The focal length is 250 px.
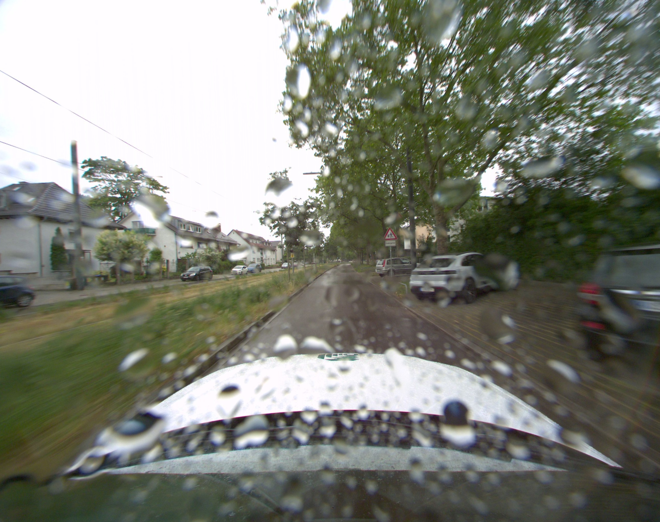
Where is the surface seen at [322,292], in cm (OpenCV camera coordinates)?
(-57, 157, 1185)

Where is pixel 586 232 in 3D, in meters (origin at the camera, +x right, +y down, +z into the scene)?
(9.35, -0.97, 9.18)

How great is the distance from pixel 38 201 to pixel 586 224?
4116cm

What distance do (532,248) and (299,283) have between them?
12.0 m

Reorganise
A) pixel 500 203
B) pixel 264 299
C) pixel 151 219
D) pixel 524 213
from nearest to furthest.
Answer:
pixel 264 299
pixel 524 213
pixel 500 203
pixel 151 219

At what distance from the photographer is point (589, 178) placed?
31.6ft

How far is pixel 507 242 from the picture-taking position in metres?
14.0

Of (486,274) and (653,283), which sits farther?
(486,274)

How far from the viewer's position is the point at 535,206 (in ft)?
36.8

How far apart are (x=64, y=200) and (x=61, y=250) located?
6806mm

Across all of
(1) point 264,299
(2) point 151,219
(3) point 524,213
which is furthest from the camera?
(2) point 151,219

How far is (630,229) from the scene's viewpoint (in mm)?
8121

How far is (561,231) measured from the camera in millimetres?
10366

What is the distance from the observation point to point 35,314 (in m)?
8.80

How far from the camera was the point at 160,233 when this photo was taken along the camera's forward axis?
122ft

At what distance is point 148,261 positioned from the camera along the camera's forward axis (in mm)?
36630

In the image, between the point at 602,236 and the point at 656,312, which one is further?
the point at 602,236

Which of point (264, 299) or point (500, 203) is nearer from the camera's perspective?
point (264, 299)

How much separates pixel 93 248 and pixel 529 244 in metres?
35.2

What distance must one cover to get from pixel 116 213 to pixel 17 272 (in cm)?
3344

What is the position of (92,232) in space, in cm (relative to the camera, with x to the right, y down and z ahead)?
(-2728, -296, 2783)

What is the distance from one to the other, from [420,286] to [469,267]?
5.66 ft

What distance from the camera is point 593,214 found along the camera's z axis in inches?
347
